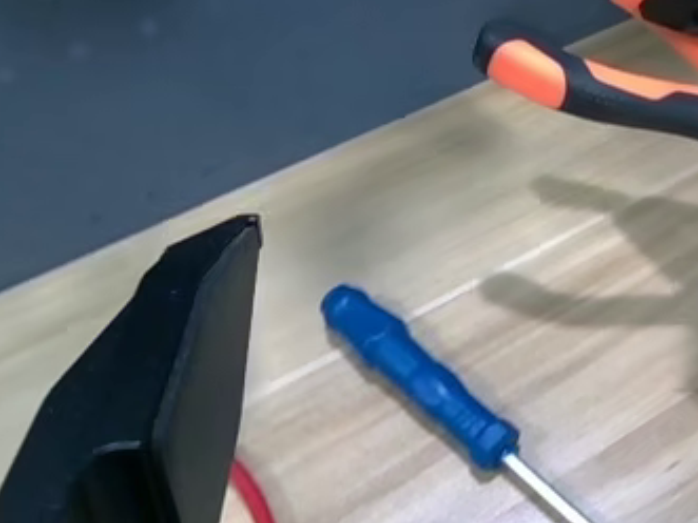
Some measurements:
Prompt: Is distance camera to the spot at (574, 477) smaller than 40 centimeters? (Y/N)
Response: Y

Prompt: How much is the distance from the spot at (540, 496) to the small blue-handled screwdriver at pixel (420, 378) (cm)? Answer in a sentence.
Response: A string stretched from the spot at (540, 496) to the small blue-handled screwdriver at pixel (420, 378) would measure 5.5 centimeters.

Prompt: Nearer to camera: the spot at (184, 176), or the small blue-handled screwdriver at pixel (420, 378)? Answer in a sentence.
Response: Of the spot at (184, 176) and the small blue-handled screwdriver at pixel (420, 378), nearest the camera position is the small blue-handled screwdriver at pixel (420, 378).

